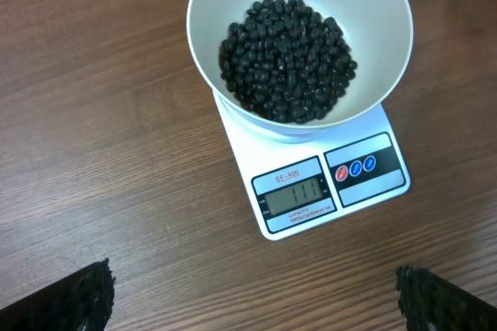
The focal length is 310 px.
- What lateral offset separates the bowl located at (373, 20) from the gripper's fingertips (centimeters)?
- Right: 9.5 centimeters.
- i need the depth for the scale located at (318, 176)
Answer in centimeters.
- 29.2 centimeters.
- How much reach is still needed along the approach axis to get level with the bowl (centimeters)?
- 22.5 centimeters.
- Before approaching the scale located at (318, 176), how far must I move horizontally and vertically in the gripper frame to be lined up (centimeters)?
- Right: 5.1 centimeters; down: 6.0 centimeters.
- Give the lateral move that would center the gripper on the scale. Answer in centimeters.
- Right: 5.1 centimeters.
